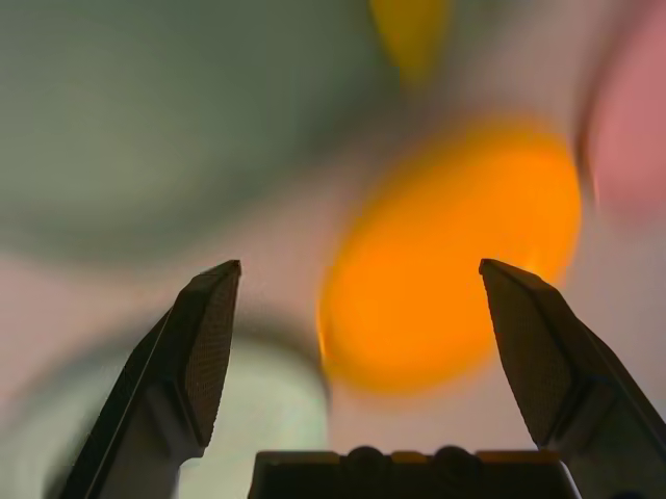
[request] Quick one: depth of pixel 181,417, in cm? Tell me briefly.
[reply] From the viewpoint of this photo, pixel 181,417 is 8.3 cm away.
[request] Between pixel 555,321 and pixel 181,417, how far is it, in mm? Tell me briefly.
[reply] The actual distance between pixel 181,417 and pixel 555,321 is close to 82 mm.
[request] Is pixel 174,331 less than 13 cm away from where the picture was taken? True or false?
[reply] True.
